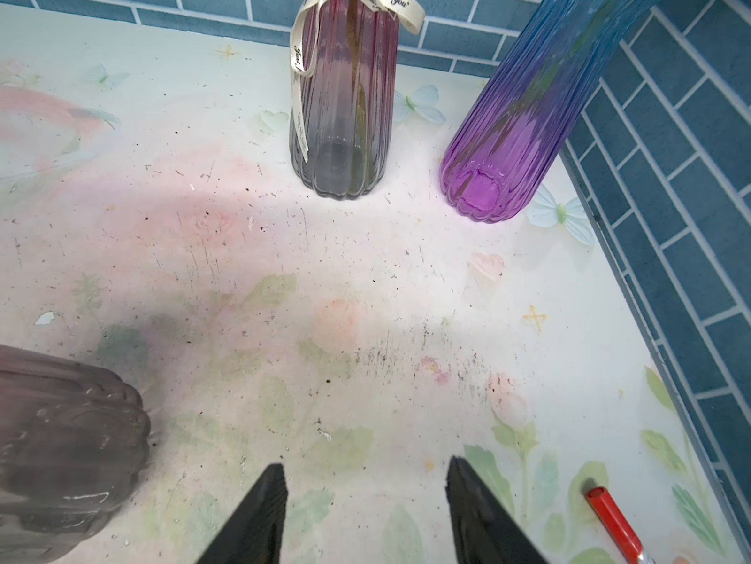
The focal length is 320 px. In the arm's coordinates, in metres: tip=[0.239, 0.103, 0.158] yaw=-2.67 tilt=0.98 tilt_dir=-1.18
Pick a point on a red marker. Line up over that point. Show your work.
Red marker: at (598, 496)
Where the gripper would land: (335, 481)
Error right in the picture ~ 0.202 m
Error up in the picture ~ -0.012 m
Picture right, in the arm's axes = (cos(yaw), sin(yaw)) = (cos(-2.67), sin(-2.67)) = (-0.891, -0.454)
Picture up, in the arm's axes = (-sin(yaw), cos(yaw)) = (0.454, -0.891)
Move = error right * picture right + error up * picture up = 0.202 * (-0.891, -0.454) + (-0.012) * (0.454, -0.891) = (-0.185, -0.081) m
Target = tip + move = (0.239, 0.103) + (-0.185, -0.081) = (0.054, 0.022) m
Length of the move = sqrt((-0.185)**2 + (-0.081)**2) = 0.202 m
Already lined up (within 0.02 m)? 0.202 >= 0.02, so no
